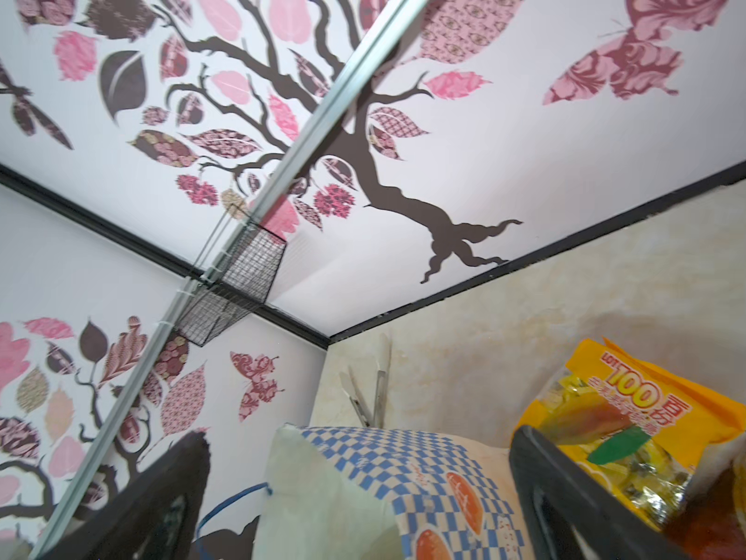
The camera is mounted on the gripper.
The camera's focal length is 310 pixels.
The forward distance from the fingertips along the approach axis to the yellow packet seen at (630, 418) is 140 millimeters.
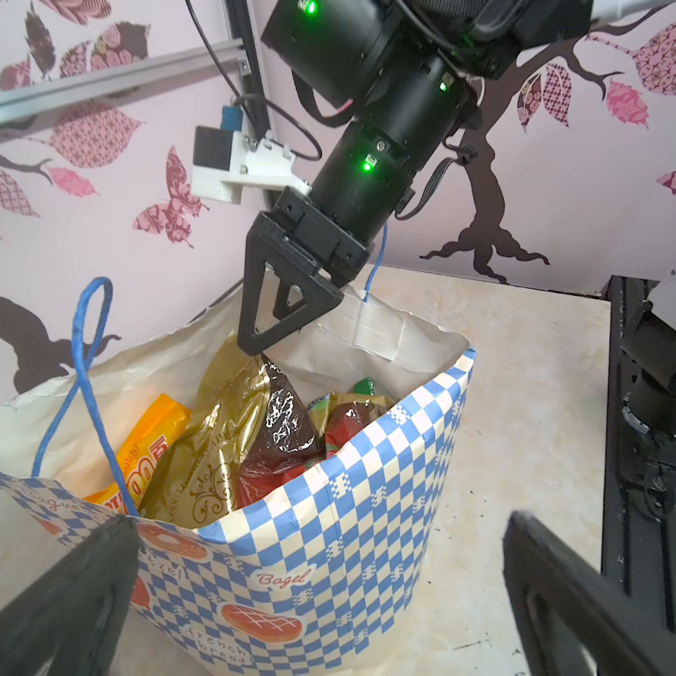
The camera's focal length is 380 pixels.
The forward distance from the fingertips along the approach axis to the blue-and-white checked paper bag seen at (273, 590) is 58 millimeters.
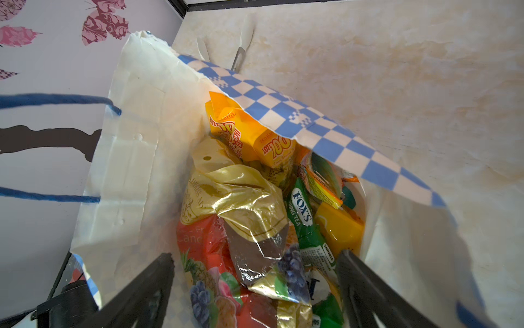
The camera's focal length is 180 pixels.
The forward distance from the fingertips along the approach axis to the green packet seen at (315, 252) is 85 millimeters.
